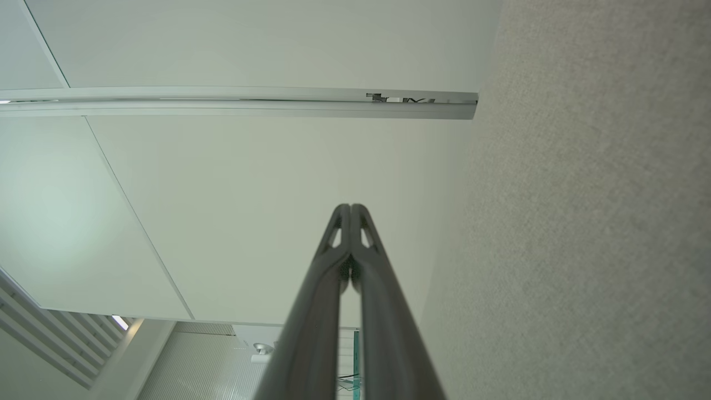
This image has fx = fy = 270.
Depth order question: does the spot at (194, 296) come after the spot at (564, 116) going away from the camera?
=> yes
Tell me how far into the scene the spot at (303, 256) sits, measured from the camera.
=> 96 cm
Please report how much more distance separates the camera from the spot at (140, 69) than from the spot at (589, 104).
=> 46 cm
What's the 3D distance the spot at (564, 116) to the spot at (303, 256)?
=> 88 cm
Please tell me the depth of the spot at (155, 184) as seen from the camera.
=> 82 cm
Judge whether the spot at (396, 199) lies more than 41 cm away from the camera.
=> yes
